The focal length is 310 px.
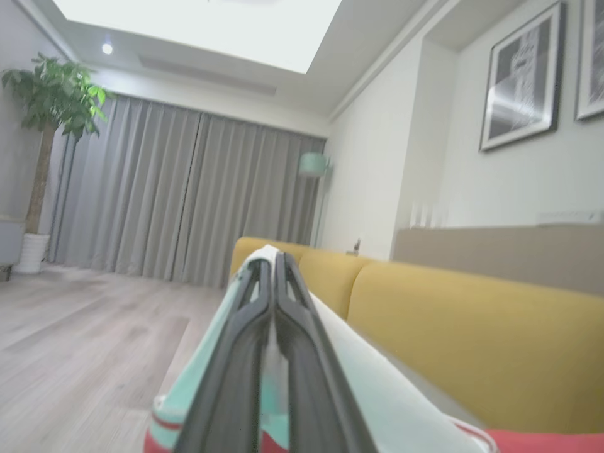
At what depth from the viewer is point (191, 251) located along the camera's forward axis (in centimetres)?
348.8

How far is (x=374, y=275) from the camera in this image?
1527 millimetres

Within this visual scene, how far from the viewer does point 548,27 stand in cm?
147.2

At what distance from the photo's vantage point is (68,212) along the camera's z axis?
3.13m

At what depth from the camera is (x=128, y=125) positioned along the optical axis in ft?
10.97

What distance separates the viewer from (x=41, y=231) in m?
2.88

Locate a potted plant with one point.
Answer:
(52, 100)

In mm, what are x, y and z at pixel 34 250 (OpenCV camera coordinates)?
(-2323, 206, 2413)

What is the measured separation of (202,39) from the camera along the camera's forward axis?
2.73 meters

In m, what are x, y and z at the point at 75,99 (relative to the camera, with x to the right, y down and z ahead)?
(-1.944, -1.098, 2.464)

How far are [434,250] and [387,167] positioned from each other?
2.763ft

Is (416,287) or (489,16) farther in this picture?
(489,16)

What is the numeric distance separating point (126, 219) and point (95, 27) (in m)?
1.87

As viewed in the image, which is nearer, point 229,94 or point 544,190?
point 544,190

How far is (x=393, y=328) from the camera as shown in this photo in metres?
1.24

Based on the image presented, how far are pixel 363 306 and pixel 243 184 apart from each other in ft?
8.37

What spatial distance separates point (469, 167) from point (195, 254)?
111.19 inches

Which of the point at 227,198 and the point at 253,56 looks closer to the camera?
the point at 253,56
